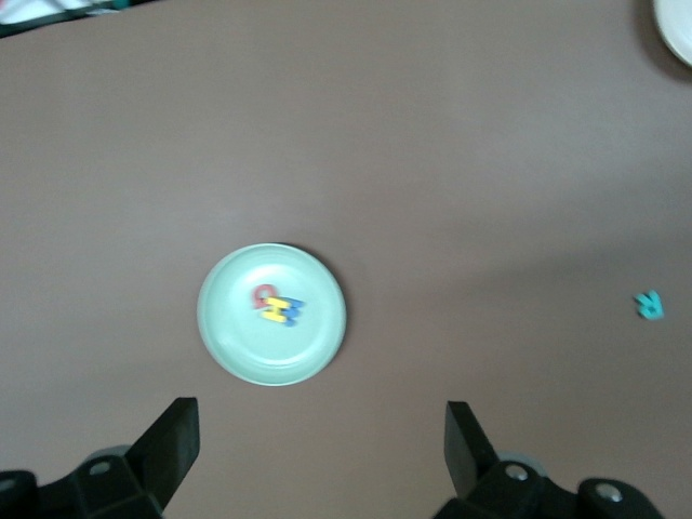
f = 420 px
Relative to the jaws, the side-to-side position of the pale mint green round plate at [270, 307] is 100 mm left.
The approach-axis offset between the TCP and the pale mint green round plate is 421 mm.
